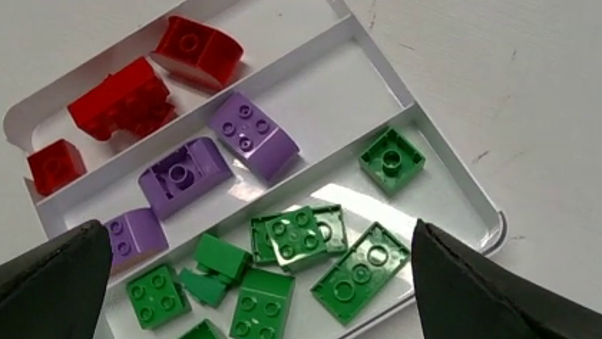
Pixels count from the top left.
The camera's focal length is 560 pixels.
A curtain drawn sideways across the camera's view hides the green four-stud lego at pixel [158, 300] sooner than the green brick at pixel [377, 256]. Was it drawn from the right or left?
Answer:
left
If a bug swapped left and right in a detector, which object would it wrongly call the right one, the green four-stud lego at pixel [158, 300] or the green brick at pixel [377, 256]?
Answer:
the green four-stud lego
